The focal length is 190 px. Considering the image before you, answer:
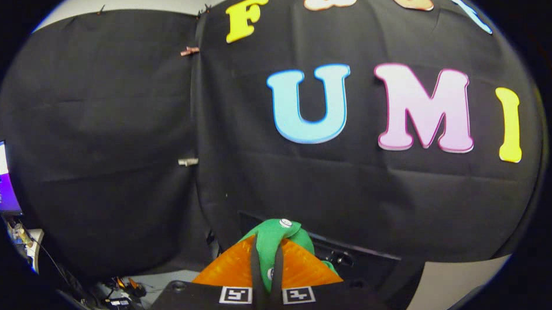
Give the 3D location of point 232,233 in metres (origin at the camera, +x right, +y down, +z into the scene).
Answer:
(-0.248, 0.511, 0.990)

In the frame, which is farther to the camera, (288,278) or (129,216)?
(129,216)

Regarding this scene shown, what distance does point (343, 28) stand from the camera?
0.55 meters

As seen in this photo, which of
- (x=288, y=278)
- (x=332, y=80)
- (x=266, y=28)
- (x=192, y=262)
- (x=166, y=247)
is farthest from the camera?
(x=192, y=262)

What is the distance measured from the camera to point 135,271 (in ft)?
2.19

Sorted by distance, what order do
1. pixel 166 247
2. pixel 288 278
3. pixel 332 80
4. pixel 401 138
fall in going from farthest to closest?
pixel 166 247, pixel 332 80, pixel 401 138, pixel 288 278

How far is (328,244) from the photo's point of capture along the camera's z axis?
306 mm

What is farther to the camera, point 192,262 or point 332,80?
point 192,262

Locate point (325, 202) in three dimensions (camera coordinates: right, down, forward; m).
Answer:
(0.190, 0.205, 0.694)

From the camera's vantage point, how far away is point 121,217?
0.67 metres

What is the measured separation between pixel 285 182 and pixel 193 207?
0.60 metres

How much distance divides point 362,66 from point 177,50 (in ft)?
3.16

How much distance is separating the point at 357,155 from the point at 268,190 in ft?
1.34

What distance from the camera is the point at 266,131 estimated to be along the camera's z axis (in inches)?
30.82

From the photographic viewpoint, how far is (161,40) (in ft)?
2.43

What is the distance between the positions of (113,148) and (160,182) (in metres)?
0.32

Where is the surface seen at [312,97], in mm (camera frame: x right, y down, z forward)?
(135, -239, 664)

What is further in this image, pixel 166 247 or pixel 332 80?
pixel 166 247

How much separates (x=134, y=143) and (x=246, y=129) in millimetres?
555

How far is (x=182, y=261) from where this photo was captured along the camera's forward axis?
927 mm

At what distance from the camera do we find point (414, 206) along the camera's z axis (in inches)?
20.44

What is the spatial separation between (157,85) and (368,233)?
123.4 cm

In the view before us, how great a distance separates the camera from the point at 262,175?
0.82 metres
